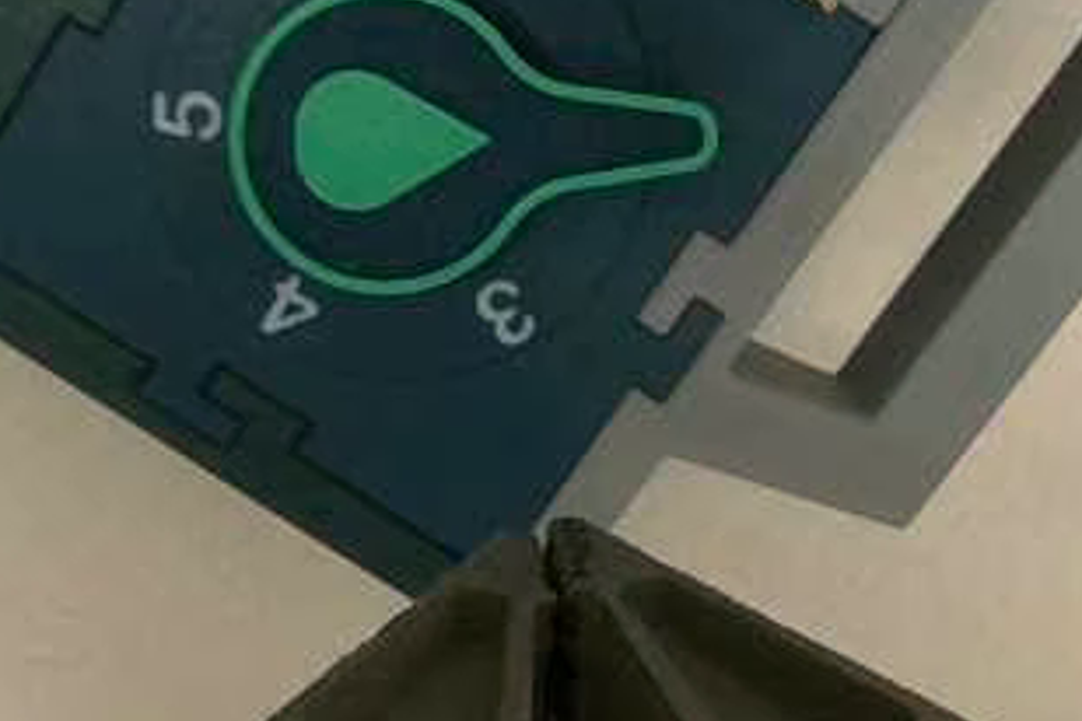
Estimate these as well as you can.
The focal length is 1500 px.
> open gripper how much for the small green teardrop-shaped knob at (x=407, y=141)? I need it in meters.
About 0.020m, judging by the image.
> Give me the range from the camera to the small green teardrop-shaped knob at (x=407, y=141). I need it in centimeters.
Looks like 19.6cm.
